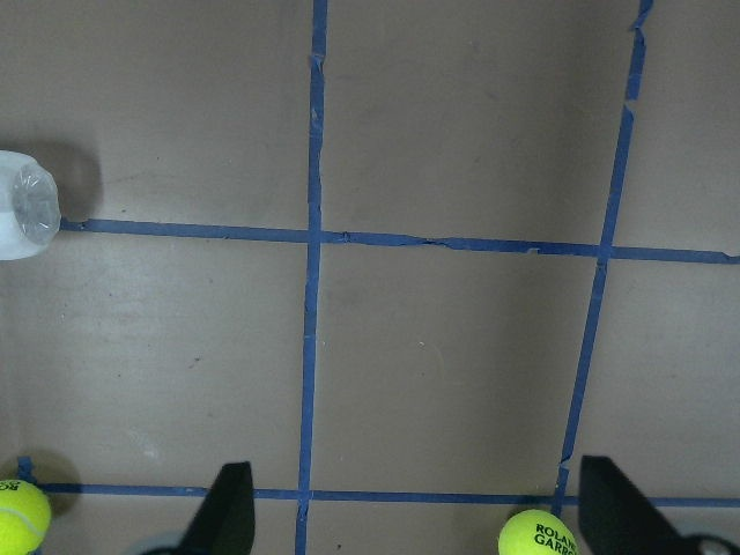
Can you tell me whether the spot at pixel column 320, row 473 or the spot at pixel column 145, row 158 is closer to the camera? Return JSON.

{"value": "spot at pixel column 145, row 158"}

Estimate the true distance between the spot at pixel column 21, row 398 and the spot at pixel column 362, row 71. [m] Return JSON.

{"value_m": 0.390}

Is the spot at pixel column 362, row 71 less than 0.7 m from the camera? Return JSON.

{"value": true}

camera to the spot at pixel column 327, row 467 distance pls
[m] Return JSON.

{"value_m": 0.480}

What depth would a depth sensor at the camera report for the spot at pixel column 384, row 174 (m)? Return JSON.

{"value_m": 0.414}

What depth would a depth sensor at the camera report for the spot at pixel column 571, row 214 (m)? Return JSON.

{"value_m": 0.429}

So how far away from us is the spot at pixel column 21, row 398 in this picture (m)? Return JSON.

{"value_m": 0.449}

